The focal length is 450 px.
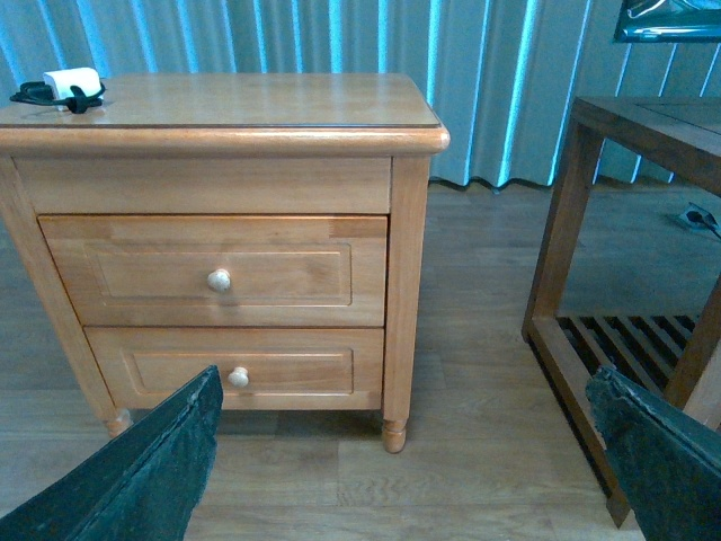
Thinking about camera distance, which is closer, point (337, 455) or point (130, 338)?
point (130, 338)

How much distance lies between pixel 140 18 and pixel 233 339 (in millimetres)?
1190

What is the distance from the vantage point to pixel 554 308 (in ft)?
2.864

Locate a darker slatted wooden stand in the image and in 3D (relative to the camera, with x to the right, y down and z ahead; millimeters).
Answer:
(581,201), at (371, -126, 751)

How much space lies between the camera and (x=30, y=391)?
789 millimetres

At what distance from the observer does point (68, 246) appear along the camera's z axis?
0.481 m

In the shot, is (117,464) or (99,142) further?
(99,142)

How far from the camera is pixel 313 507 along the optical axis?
0.610 m

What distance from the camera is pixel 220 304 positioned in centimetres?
52.5

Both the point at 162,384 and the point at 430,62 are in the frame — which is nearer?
the point at 162,384

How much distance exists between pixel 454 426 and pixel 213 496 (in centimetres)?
37.9

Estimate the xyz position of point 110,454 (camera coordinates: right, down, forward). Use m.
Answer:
(-0.039, 0.028, 0.068)

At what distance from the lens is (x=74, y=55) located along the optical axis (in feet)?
4.224

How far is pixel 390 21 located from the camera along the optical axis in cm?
137.3

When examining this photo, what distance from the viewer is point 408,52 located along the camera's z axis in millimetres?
1420

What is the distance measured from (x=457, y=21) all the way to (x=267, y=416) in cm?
129.7

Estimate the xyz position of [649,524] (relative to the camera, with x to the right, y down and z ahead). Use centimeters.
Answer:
(5.2, 4.5, 7.9)

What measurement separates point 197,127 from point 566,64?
4.651 feet
